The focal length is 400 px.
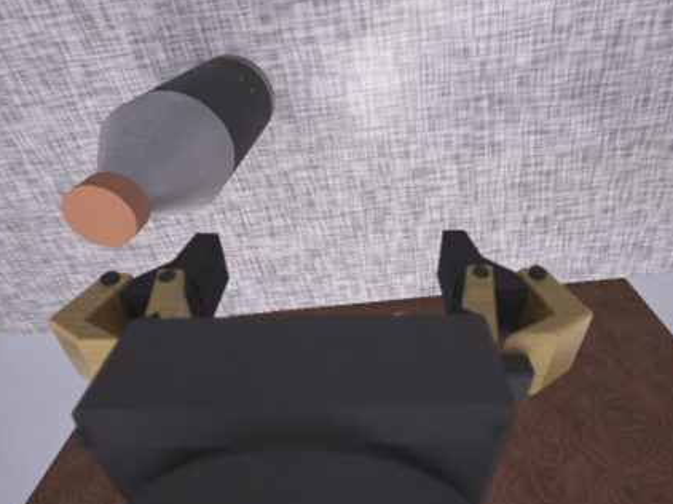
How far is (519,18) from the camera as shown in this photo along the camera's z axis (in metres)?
0.28

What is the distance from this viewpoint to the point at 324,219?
1.304 feet

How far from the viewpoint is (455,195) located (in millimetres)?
370

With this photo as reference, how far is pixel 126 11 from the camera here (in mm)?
303

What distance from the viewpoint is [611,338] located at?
665 mm

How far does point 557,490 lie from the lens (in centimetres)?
51.2

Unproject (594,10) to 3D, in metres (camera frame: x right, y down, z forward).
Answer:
(0.192, -0.180, 0.272)

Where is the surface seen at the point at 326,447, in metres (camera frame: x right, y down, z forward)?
(-0.001, 0.026, 0.056)

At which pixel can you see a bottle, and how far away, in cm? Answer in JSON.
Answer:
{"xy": [171, 149], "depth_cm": 19.8}

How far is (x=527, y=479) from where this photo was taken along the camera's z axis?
1.738 ft

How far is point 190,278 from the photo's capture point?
0.373ft
